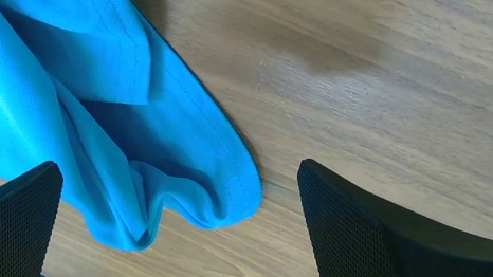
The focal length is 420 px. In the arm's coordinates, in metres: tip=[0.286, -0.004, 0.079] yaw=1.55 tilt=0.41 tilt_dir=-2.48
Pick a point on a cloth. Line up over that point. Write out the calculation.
Cloth: pixel (3, 45)
Spot straight below the gripper: (215, 90)
Gap right in the picture ≈ -0.083 m
Gap up in the picture ≈ 0.029 m
Picture right, in the arm's axes = (cos(yaw), sin(yaw)) = (cos(1.55), sin(1.55)) = (0.021, 1.000)
Picture up, in the arm's axes = (-sin(yaw), cos(yaw)) = (-1.000, 0.021)
Move = gap right × picture right + gap up × picture up = -0.083 × (0.021, 1.000) + 0.029 × (-1.000, 0.021) = (-0.031, -0.082) m
Target = tip + move = (0.286, -0.004) + (-0.031, -0.082) = (0.255, -0.086) m
Length of the move = √((-0.031)² + (-0.082)²) = 0.088 m
Lined up to begin with (within 0.02 m)? 0.088 ≥ 0.02, so no
